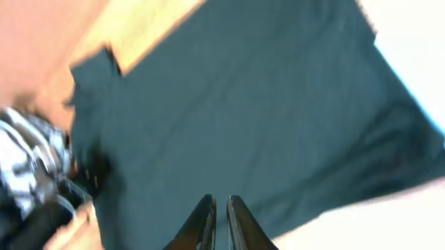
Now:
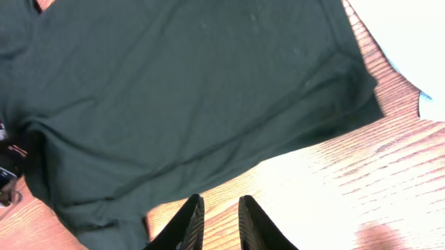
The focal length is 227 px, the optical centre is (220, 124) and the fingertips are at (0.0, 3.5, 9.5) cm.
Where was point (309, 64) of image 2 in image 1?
[365, 118]
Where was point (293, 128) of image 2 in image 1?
[357, 180]
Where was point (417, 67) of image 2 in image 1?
out of view
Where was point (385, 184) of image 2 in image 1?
out of view
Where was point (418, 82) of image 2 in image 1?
out of view
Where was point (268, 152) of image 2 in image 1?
[333, 201]
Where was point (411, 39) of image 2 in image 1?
out of view
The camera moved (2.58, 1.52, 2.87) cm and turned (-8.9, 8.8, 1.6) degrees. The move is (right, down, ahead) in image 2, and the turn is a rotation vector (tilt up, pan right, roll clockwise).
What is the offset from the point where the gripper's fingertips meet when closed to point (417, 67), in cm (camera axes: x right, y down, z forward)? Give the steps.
In image 1: out of view, so can't triangulate
Depth by eye ≈ 20.0 cm
Right of the camera ≈ 17.6 cm
Down from the camera ≈ -5.1 cm
From the fingertips = (right, down, depth) - fingertips = (17.6, -5.1, 20.0) - (0.0, 3.5, 9.5) = (17.6, -8.6, 10.5) cm
Between the fingers? no
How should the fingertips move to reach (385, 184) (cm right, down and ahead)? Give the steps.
In image 1: out of view, so can't triangulate
Depth by eye ≈ 24.1 cm
Right of the camera ≈ 17.8 cm
Down from the camera ≈ 6.5 cm
From the fingertips = (right, down, depth) - fingertips = (17.8, 6.5, 24.1) - (0.0, 3.5, 9.5) = (17.8, 3.0, 14.6) cm
Between the fingers? no
